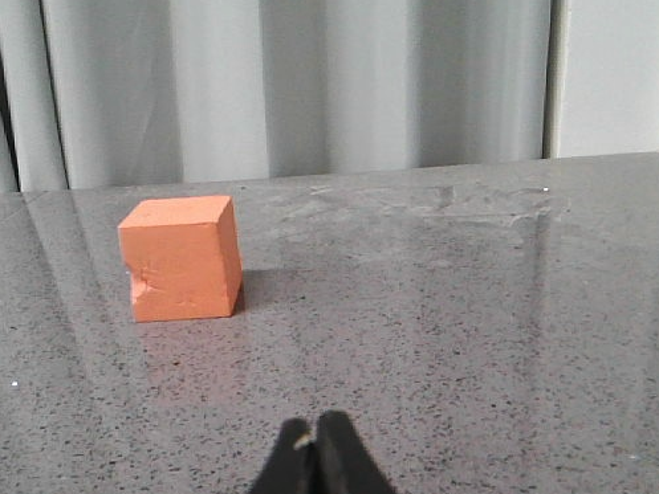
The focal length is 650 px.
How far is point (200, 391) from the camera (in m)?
0.32
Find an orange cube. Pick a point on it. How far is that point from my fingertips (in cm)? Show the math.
Where the fingertips would meet: pixel (329, 465), depth ≈ 11.7 cm
Orange cube: pixel (180, 258), depth ≈ 38.5 cm
Ahead = object depth - fingertip depth = 38.5 - 11.7 = 26.8 cm
Right of the fingertips ≈ -8.1 cm
Down from the fingertips ≈ -4.8 cm
Straight-line distance = √(ahead² + right² + down²) = √(26.8² + (-8.1)² + (-4.8)²) = 28.4 cm
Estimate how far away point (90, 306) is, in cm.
42.8
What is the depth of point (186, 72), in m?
0.70
